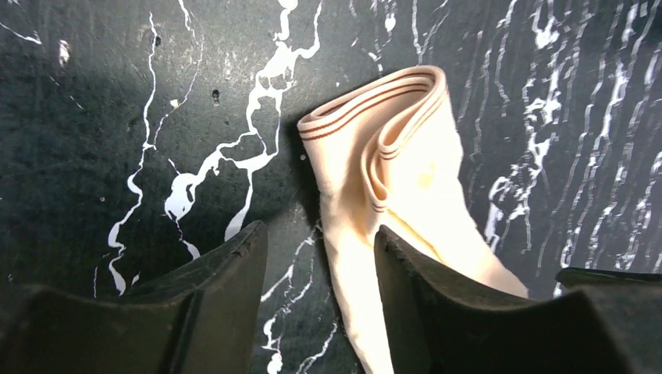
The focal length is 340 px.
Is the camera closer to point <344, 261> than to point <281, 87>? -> nope
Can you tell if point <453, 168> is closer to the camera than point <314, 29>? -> nope
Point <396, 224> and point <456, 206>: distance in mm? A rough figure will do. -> Somewhere around 47 mm.
